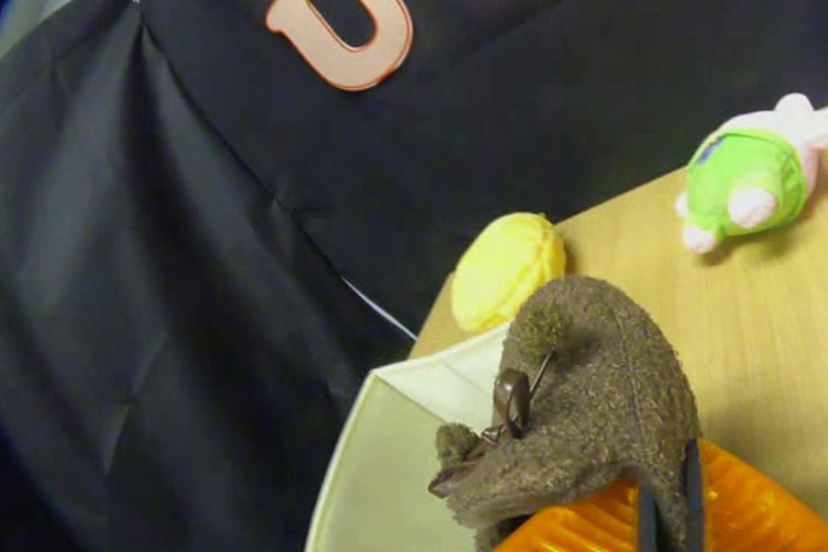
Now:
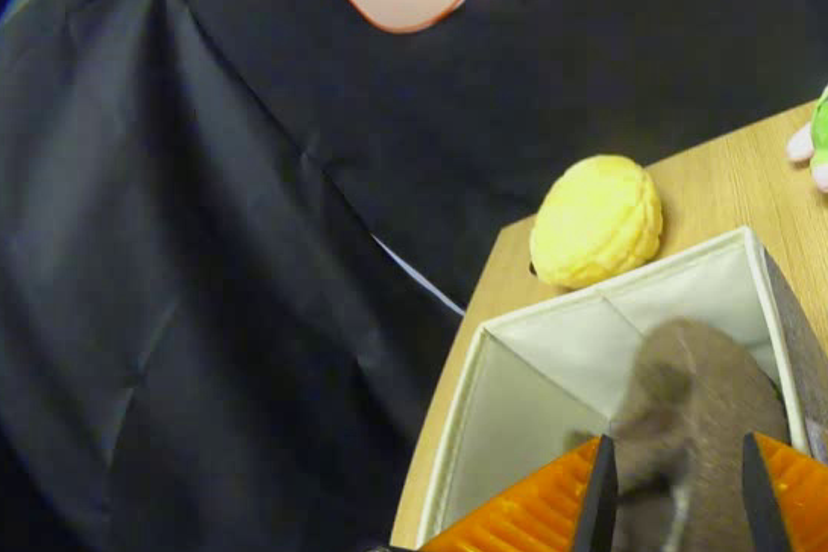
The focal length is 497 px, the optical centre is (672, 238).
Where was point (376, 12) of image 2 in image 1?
[328, 71]
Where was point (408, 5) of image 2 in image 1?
[355, 65]
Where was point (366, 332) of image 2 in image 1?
[334, 363]
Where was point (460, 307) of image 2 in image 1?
[415, 340]
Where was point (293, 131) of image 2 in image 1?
[266, 177]
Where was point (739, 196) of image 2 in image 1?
[636, 251]
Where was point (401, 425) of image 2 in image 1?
hidden
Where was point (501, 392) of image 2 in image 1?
[387, 429]
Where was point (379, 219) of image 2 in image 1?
[345, 258]
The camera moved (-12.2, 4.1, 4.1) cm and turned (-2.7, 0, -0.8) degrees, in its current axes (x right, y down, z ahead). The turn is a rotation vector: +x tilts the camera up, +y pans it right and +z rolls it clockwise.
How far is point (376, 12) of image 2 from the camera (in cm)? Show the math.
Same point in image 1: (328, 71)
Lens distortion: too large to triangulate
Estimated depth: about 62.3 cm
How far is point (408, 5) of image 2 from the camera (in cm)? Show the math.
Same point in image 1: (355, 65)
Lens distortion: too large to triangulate
Estimated depth: about 61.9 cm
